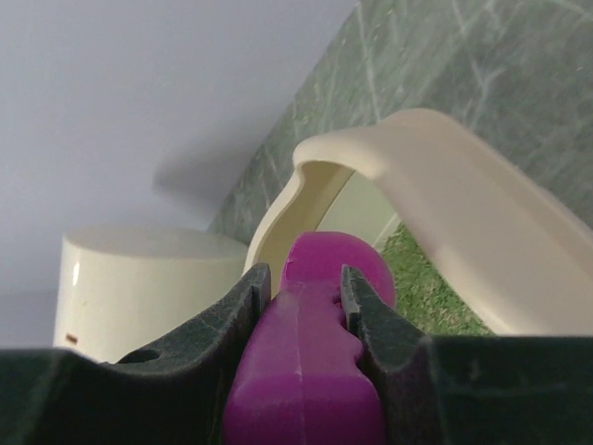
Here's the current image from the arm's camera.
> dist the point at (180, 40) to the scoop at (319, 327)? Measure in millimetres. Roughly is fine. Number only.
453
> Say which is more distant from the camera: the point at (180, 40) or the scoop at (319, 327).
point at (180, 40)
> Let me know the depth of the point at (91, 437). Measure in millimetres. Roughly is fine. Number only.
41
